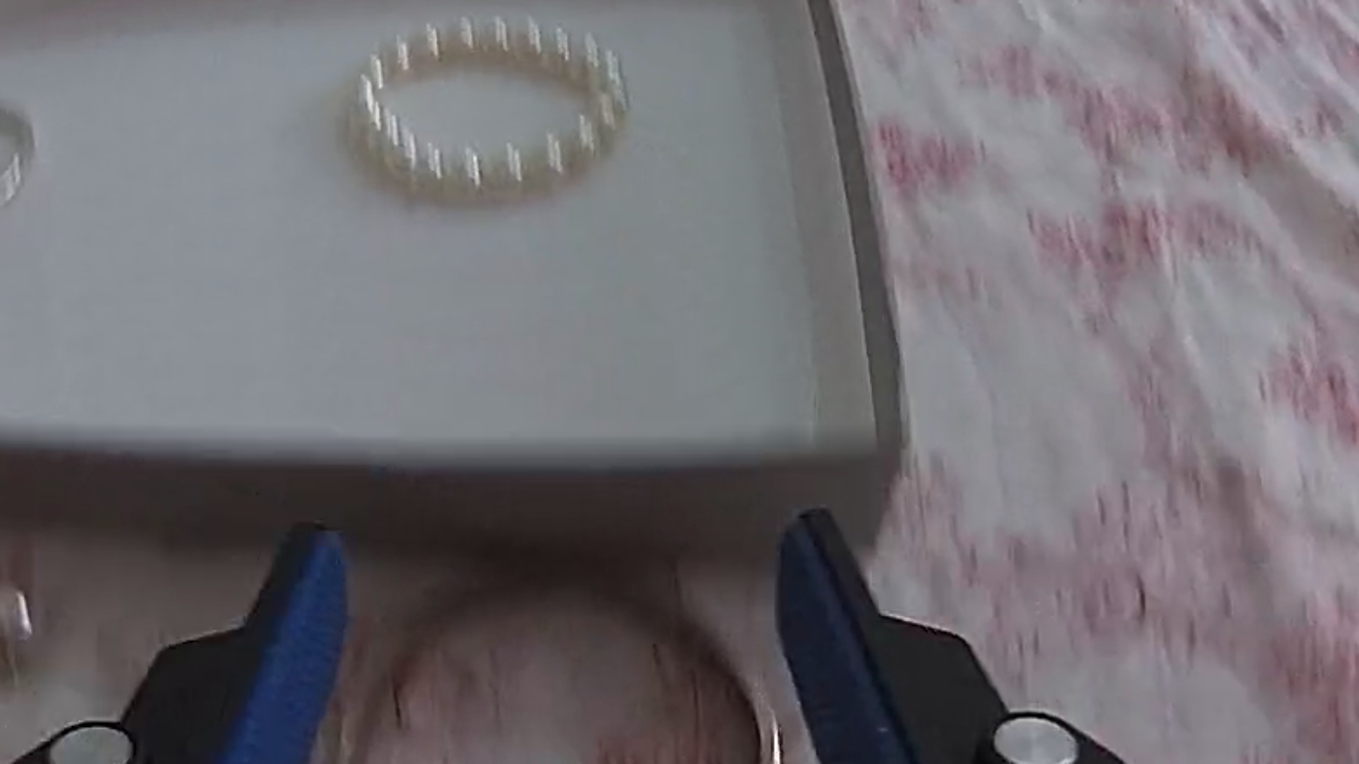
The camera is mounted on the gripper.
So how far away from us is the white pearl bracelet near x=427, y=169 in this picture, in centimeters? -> Around 25.2 cm.
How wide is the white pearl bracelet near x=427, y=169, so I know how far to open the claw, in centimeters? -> Around 7.1 cm.
